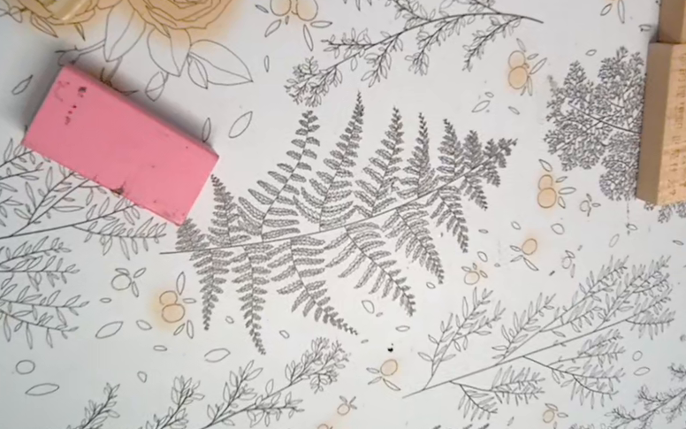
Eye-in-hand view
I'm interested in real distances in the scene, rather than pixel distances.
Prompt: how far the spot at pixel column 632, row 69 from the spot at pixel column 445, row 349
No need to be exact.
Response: I get 16 cm.

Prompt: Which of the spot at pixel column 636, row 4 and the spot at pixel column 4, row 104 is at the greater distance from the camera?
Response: The spot at pixel column 636, row 4, I'd say.

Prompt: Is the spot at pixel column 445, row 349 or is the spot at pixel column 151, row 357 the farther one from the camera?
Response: The spot at pixel column 445, row 349, by depth.

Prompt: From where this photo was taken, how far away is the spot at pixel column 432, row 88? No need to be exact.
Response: Maybe 26 cm.

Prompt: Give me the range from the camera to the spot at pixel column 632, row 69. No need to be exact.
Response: 29 cm, roughly.

